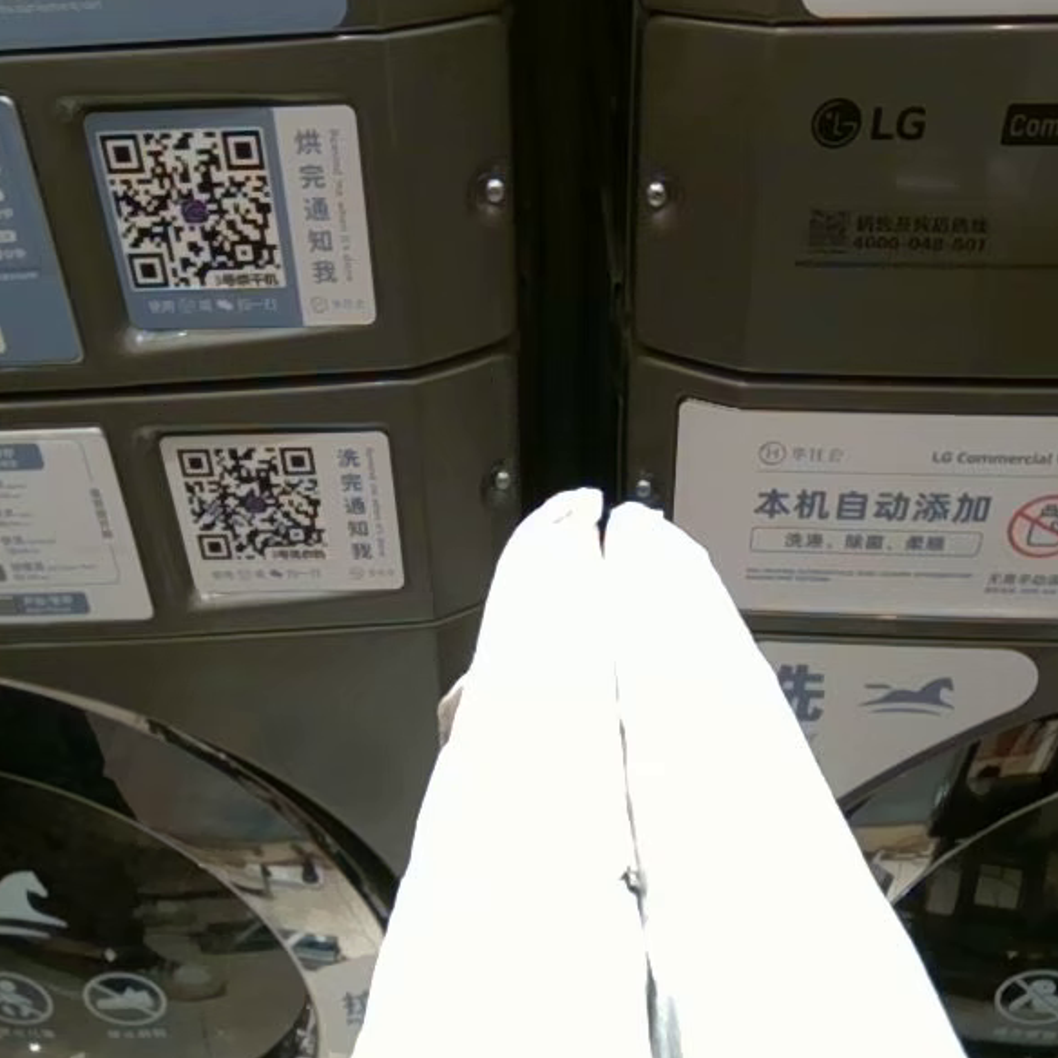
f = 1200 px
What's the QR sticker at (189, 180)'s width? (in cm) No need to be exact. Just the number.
6

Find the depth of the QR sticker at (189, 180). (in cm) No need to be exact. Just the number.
45

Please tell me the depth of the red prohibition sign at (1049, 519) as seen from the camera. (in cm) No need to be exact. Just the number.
52

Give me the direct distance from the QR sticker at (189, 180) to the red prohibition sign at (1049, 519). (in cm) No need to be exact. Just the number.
39

